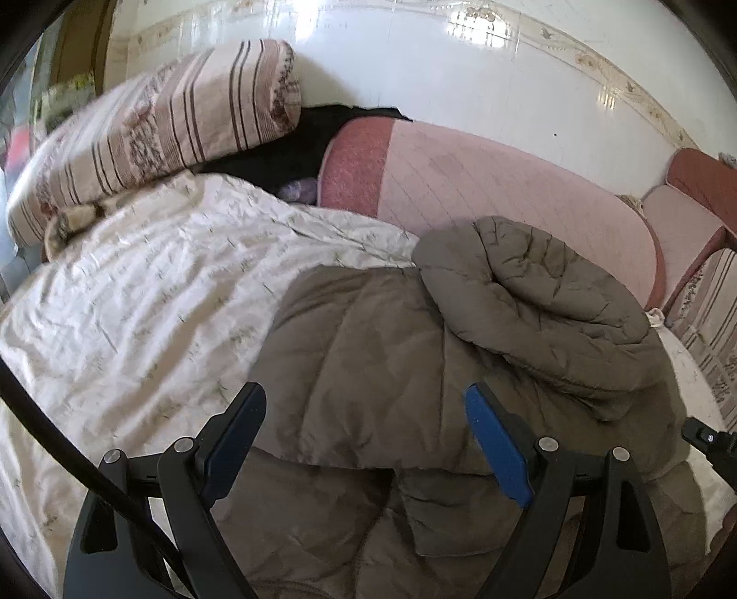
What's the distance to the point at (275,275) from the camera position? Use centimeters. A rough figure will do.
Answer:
32 centimeters
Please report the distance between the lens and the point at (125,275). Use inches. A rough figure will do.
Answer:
11 inches
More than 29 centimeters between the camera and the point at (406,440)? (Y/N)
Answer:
N
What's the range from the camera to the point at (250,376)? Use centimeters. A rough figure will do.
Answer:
17 centimeters
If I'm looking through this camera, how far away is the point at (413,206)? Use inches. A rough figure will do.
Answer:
15 inches
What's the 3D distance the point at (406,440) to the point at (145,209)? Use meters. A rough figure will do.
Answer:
0.49 meters
